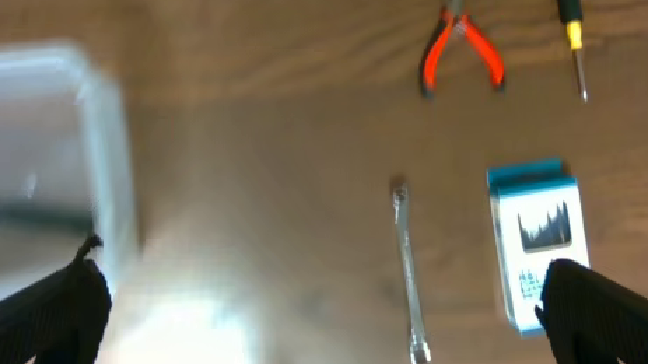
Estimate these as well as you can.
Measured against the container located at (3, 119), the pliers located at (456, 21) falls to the right in the image.
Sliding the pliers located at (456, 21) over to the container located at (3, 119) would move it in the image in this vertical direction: down.
